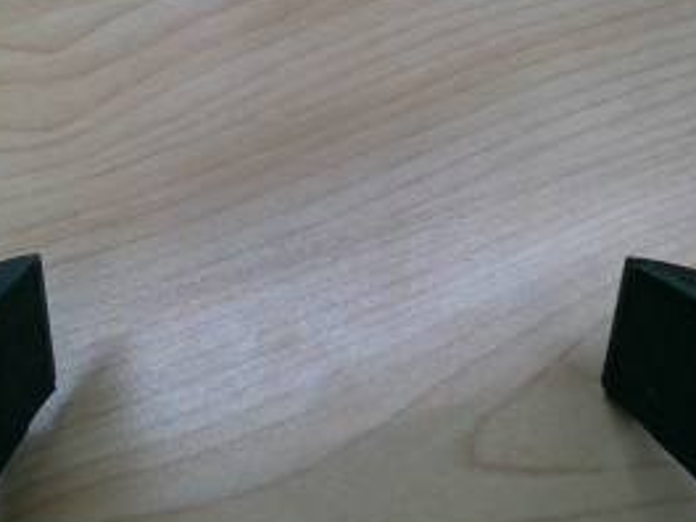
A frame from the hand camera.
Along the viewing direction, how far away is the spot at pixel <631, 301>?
~0.084 meters.

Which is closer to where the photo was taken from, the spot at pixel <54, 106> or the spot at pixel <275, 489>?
The spot at pixel <275, 489>.

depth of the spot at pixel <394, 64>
~0.133 meters.

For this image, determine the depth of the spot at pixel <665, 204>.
~0.120 meters.

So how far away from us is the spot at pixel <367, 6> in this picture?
~0.142 meters.

